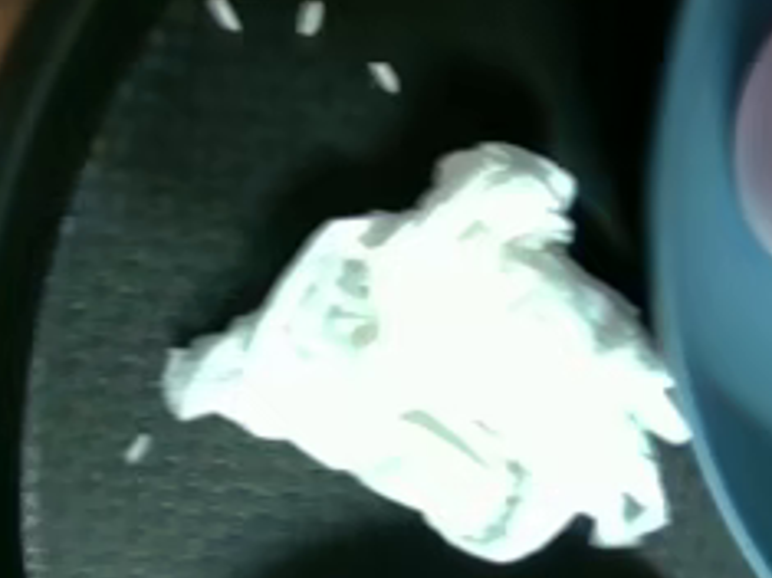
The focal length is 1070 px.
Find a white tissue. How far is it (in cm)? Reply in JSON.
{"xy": [445, 362], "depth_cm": 17.4}
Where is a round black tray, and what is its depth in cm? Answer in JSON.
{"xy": [182, 136], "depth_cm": 18.6}
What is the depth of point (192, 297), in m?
0.194
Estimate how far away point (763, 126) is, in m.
0.167
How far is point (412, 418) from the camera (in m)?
0.181
